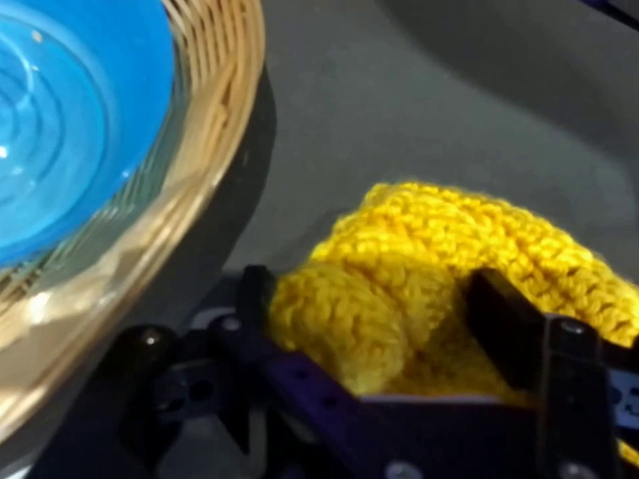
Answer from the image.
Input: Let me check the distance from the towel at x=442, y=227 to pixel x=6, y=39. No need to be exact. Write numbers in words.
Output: One hundred fifty-seven millimetres.
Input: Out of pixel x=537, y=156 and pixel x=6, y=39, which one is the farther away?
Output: Pixel x=537, y=156.
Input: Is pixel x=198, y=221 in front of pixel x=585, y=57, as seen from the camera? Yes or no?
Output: Yes.
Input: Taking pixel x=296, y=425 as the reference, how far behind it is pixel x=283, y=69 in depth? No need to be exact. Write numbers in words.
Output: One hundred ten millimetres.
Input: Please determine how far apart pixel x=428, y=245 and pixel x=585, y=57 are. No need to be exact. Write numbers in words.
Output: One hundred fifty-eight millimetres.
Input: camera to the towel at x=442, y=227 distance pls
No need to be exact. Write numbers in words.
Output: One hundred sixty-four millimetres.
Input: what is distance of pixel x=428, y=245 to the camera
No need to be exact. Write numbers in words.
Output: One hundred sixty-two millimetres.
